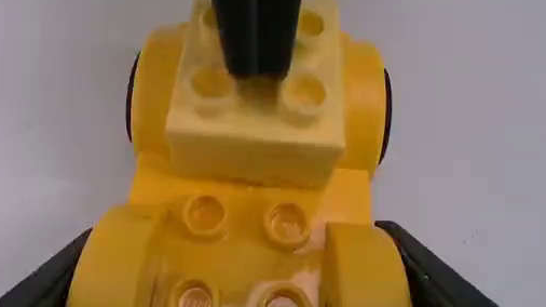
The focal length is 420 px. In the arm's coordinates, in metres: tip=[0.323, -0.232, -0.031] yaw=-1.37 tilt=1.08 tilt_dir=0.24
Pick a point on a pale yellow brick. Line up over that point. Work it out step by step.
Pale yellow brick: at (256, 150)
Going straight down, the gripper lands at: (240, 248)
Error right in the image ≈ 0.005 m
Error up in the image ≈ 0.009 m
Image right, in the arm's axes = (cos(yaw), sin(yaw)) = (cos(-1.37), sin(-1.37)) = (0.199, -0.980)
Image up, in the arm's axes = (-sin(yaw), cos(yaw)) = (0.980, 0.199)
Move = error right × image right + error up × image up = 0.005 × (0.199, -0.980) + 0.009 × (0.980, 0.199) = (0.010, -0.003) m
New position = tip + move = (0.323, -0.232) + (0.010, -0.003) = (0.333, -0.235) m
Length of the move = √(0.010² + (-0.003)²) = 0.010 m
Lined up to begin with (within 0.02 m)? 0.010 < 0.02, so yes
